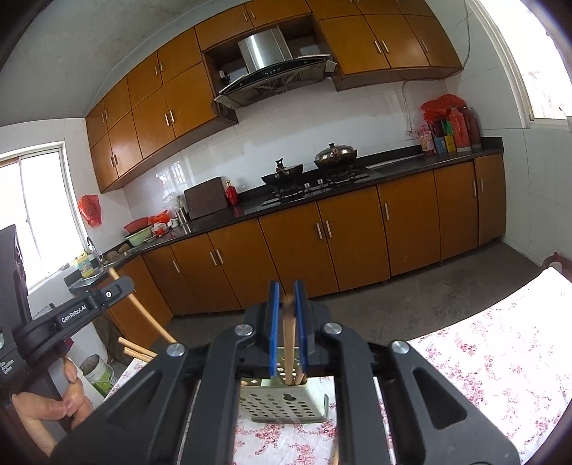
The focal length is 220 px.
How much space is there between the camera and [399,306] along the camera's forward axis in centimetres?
116.8

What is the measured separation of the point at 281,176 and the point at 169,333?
1580 mm

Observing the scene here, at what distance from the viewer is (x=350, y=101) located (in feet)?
4.955

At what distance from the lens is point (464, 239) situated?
1.193m

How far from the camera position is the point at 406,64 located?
102.8 cm

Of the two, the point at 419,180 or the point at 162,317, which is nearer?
the point at 419,180

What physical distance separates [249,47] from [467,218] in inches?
78.11

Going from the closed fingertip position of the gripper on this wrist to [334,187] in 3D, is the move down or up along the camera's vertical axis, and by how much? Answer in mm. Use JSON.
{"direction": "up", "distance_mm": 308}

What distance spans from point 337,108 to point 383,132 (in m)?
0.425

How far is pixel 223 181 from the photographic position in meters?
1.862

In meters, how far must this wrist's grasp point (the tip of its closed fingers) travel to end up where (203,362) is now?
0.073

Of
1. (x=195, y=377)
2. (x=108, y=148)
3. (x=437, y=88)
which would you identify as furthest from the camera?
(x=108, y=148)

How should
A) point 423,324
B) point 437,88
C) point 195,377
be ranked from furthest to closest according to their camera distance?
point 437,88 → point 423,324 → point 195,377

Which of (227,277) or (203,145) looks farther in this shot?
(203,145)

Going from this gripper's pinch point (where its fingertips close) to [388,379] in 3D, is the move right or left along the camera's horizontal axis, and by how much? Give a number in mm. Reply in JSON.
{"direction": "right", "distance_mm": 33}

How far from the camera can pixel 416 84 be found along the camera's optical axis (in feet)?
4.387

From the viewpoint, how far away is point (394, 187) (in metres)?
1.169

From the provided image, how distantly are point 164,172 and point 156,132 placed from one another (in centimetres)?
57.3

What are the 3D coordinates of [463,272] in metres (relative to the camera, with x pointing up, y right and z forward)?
(-0.273, 1.241, 1.138)

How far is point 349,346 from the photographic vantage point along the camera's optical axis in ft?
0.209

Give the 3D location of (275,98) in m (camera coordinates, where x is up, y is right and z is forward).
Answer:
(1.120, -0.083, 1.582)

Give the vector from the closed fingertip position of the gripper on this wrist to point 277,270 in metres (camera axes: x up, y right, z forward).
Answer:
(-0.208, -0.049, 1.319)

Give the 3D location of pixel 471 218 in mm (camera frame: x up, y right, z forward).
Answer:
(106, 1308, 1133)

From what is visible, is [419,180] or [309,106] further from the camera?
[309,106]

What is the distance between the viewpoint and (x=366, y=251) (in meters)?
1.328

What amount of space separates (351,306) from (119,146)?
2.373m

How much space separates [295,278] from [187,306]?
1004 millimetres
